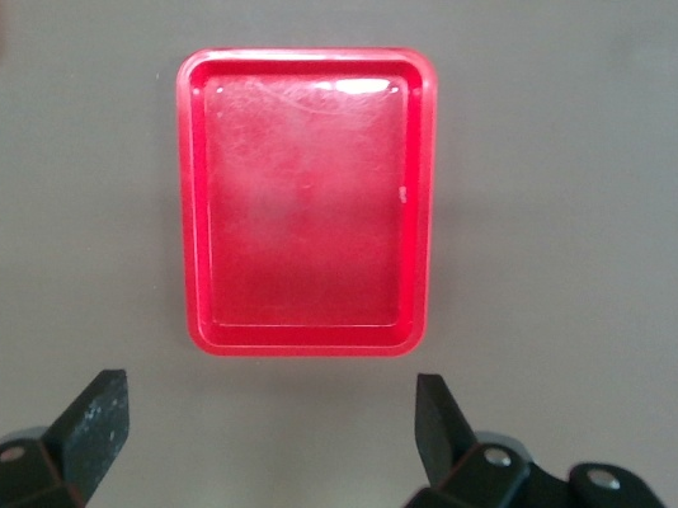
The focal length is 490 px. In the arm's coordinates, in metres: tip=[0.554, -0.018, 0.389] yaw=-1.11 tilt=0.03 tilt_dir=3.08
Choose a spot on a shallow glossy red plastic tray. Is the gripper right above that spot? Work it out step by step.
Shallow glossy red plastic tray: at (307, 142)
Going straight down, the gripper lands at: (301, 209)
Gap right in the image ≈ 0.008 m
Gap up in the image ≈ 0.073 m
Image right, in the arm's axes = (cos(yaw), sin(yaw)) = (cos(-1.11), sin(-1.11)) = (0.445, -0.896)
Image up, in the arm's axes = (-sin(yaw), cos(yaw)) = (0.896, 0.445)
Move = gap right · image right + gap up · image up = 0.008 · (0.445, -0.896) + 0.073 · (0.896, 0.445) = (0.069, 0.025) m
Target = tip + move = (0.554, -0.018) + (0.069, 0.025) = (0.623, 0.007) m
Distance to move = √(0.069² + 0.025²) = 0.073 m
Lined up (within 0.02 m)? 0.073 ≥ 0.02, so no
